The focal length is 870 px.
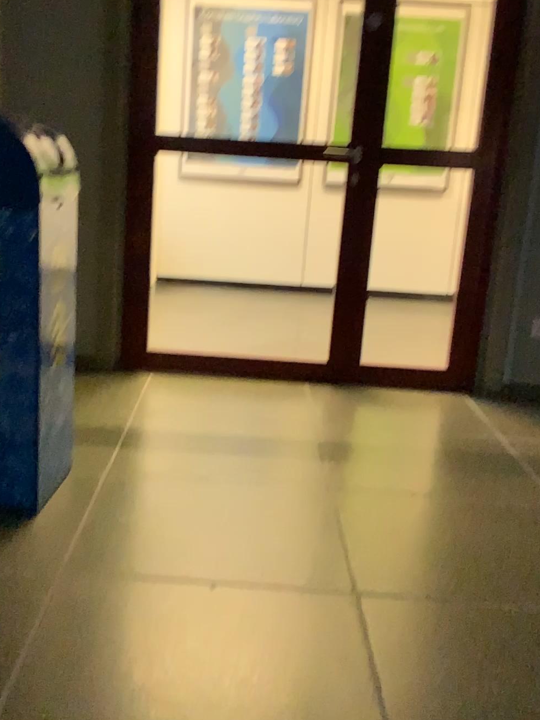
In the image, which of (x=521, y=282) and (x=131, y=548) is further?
(x=521, y=282)

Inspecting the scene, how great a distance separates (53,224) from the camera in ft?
7.91

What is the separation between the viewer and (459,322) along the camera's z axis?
4.10 metres

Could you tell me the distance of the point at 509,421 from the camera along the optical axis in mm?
3808

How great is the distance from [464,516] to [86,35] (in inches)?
101

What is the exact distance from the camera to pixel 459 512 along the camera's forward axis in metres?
2.76

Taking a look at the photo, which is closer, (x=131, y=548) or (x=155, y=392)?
(x=131, y=548)

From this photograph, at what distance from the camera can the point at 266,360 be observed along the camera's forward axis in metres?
4.21

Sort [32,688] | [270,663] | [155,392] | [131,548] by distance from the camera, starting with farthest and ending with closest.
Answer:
[155,392] → [131,548] → [270,663] → [32,688]

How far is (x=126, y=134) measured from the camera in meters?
3.84

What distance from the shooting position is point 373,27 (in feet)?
12.5

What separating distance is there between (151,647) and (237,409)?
186 cm

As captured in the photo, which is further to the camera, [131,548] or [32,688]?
[131,548]

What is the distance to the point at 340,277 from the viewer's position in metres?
4.05

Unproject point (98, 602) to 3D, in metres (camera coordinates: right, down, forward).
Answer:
(-0.40, 0.57, 2.03)

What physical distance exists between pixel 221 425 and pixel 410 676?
172cm

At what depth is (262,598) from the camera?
211cm

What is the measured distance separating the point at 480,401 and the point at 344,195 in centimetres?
112

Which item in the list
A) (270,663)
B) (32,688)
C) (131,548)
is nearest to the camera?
(32,688)

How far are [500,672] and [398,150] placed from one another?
2.65 meters

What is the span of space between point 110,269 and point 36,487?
67.7 inches

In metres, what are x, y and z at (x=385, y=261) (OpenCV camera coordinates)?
(0.65, -0.55, 4.89)

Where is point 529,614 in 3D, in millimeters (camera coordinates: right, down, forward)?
(625, 615, 2143)
